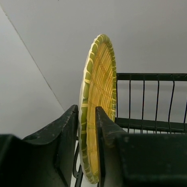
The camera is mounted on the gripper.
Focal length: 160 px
**Question:** To center the gripper on the yellow plate at pixel column 97, row 94, go left or right?
**Answer:** right

**Question:** Would the hand remain short of the yellow plate at pixel column 97, row 94 following a 2 centimeters forward move along its axis? Yes or no?
**Answer:** yes

